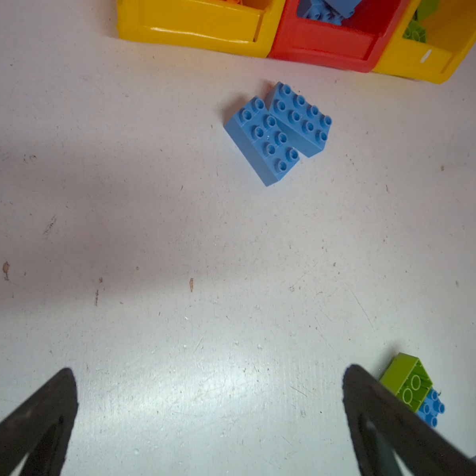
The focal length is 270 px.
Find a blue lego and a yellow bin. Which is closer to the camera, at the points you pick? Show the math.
Blue lego: at (252, 127), depth ≈ 22.0 cm
Yellow bin: at (217, 25), depth ≈ 19.7 cm
Compare the depths: 19.7 < 22.0
Answer: yellow bin
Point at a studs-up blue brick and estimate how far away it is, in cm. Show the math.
Position in the image: (305, 124)
Edges: (267, 97), (325, 142)
Size in the image = √((325 − 267)² + (142 − 97)²) = 73 px
Physical size ≈ 6.5 cm
Distance = focal length × physical size / size in the image = 270 × 6.5 / 73 = 24.0 cm
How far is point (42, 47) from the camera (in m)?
0.186
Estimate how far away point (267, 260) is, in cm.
23.4
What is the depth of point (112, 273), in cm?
18.8
